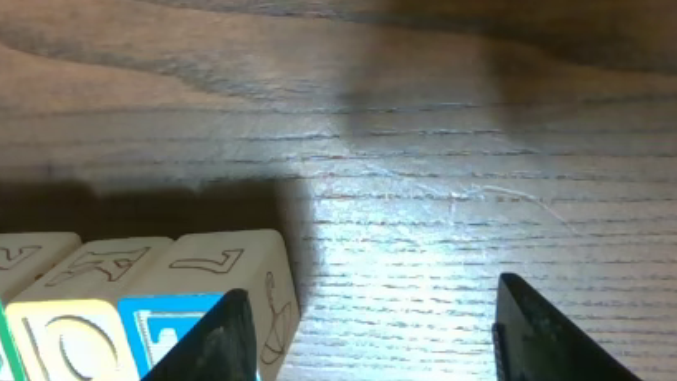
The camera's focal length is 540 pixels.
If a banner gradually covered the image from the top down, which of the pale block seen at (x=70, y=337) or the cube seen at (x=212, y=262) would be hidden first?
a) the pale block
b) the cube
b
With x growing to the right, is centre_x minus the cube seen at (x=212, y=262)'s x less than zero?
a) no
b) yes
a
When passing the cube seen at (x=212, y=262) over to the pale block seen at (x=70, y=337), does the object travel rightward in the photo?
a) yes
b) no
b
